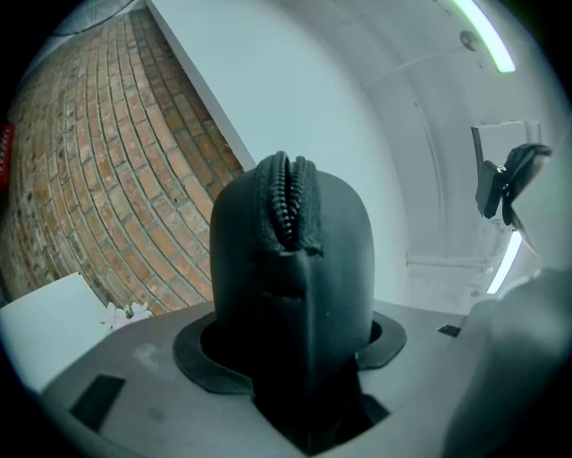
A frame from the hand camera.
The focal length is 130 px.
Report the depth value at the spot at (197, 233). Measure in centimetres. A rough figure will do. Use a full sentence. The spot at (197, 233) is at a depth of 39 centimetres.
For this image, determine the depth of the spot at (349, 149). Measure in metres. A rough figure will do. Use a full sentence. From where the picture was taken, the spot at (349, 149) is about 0.65 metres away.
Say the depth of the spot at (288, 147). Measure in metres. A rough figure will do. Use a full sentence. The depth of the spot at (288, 147) is 0.42 metres.
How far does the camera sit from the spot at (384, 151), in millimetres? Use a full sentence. Seen from the camera, the spot at (384, 151) lies at a depth of 1063 millimetres.
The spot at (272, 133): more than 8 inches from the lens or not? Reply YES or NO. YES
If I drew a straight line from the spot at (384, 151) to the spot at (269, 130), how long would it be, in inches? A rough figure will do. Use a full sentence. In the real scene, the spot at (384, 151) and the spot at (269, 130) are separated by 51 inches, point to point.
